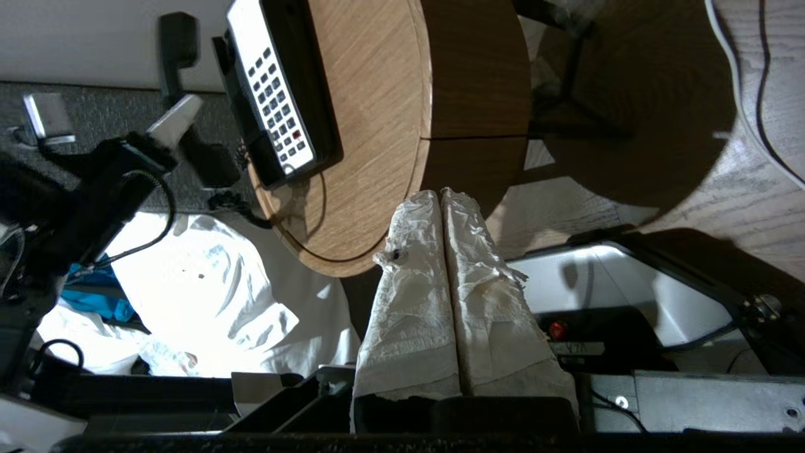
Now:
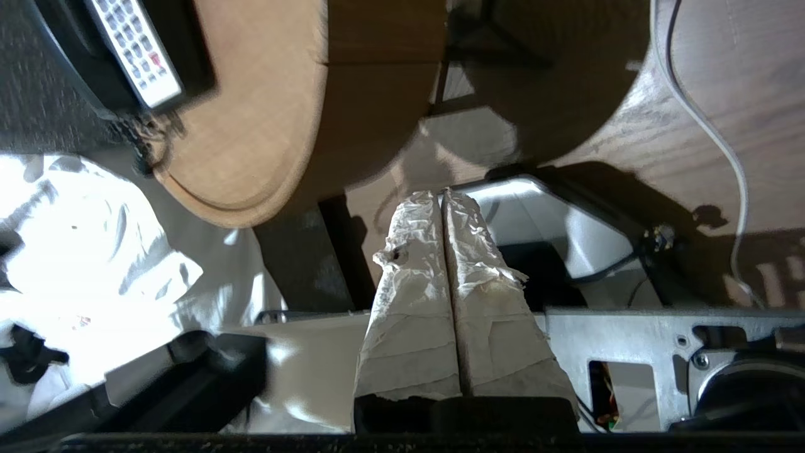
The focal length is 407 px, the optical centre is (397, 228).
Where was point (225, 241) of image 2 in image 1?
[318, 295]
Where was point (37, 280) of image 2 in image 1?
[164, 324]
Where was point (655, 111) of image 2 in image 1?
[750, 178]
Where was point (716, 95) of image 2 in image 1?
out of view
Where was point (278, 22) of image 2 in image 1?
[391, 108]
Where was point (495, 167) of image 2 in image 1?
[578, 233]
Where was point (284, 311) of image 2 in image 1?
hidden
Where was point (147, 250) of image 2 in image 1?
[255, 298]
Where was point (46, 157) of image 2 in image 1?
[190, 216]
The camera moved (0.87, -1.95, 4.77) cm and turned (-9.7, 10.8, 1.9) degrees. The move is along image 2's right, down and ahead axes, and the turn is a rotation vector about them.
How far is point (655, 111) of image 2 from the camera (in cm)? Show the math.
Same point in image 1: (750, 178)
Lens distortion: too large to triangulate
Estimated depth ≈ 68.5 cm
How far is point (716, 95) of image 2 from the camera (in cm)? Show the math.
Same point in image 1: out of view, so can't triangulate
Estimated depth ≈ 62.7 cm
